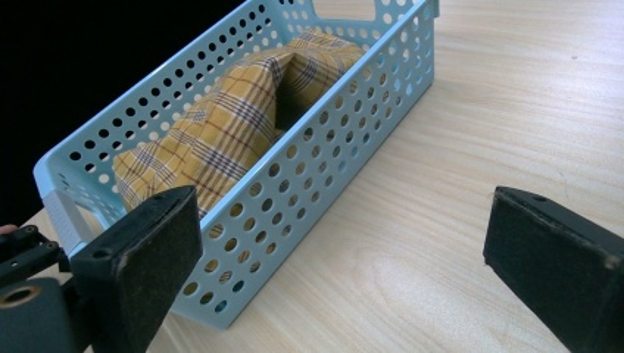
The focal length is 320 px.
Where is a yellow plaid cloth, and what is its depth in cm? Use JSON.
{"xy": [215, 143], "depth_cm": 17.5}
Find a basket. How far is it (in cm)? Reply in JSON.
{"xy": [261, 219], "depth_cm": 18.7}
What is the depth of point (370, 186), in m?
0.238
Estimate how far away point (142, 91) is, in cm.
29.9
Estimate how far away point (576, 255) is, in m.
0.064
